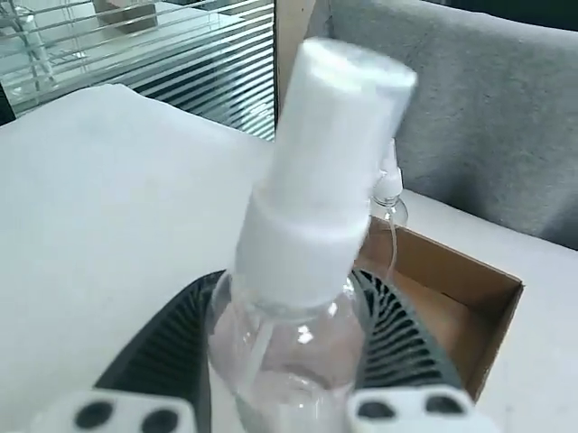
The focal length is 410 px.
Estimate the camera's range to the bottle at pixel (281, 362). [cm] 10.8
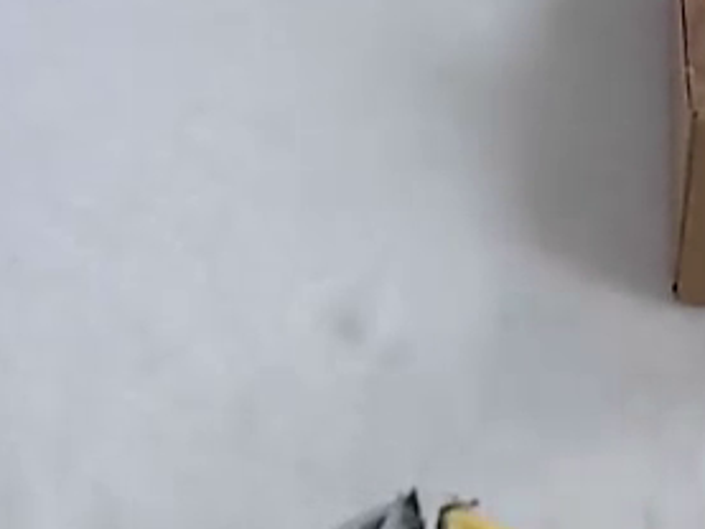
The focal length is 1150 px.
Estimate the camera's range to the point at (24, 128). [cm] 31.5
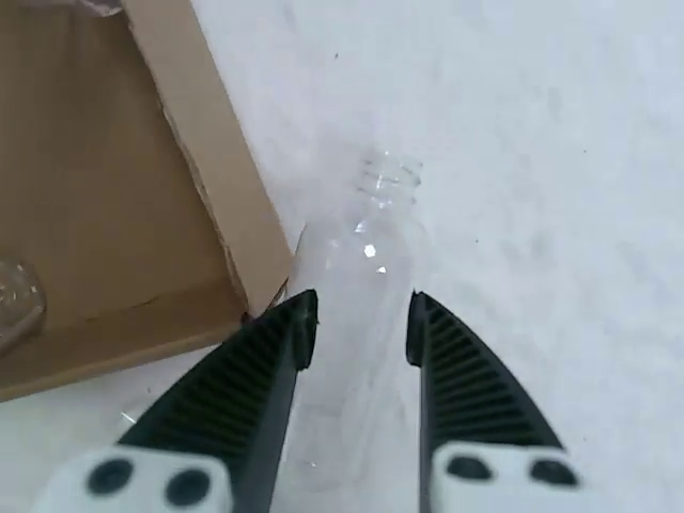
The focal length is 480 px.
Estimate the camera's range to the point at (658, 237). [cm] 15.9
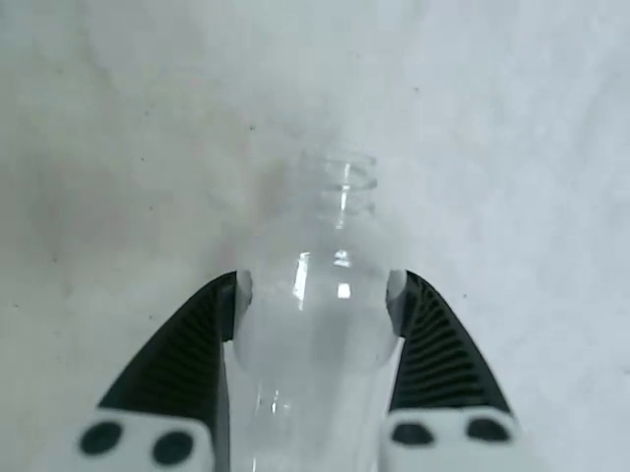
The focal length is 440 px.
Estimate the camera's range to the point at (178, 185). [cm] 13.3
